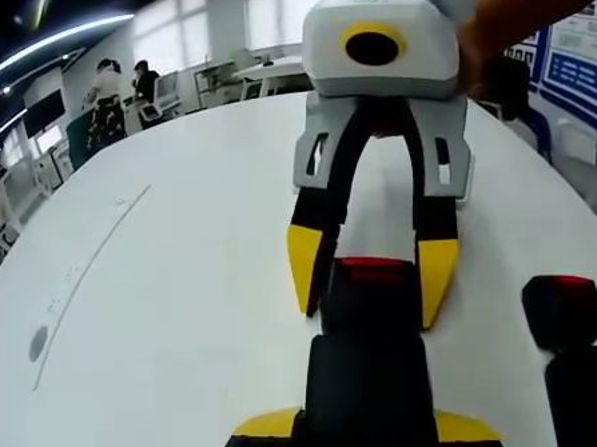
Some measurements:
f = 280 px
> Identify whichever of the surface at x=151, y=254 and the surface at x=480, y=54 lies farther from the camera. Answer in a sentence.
The surface at x=151, y=254, it's more distant.
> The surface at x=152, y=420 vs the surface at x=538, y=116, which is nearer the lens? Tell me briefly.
Should be the surface at x=152, y=420.
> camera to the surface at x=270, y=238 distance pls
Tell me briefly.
About 8.7 in from the camera.
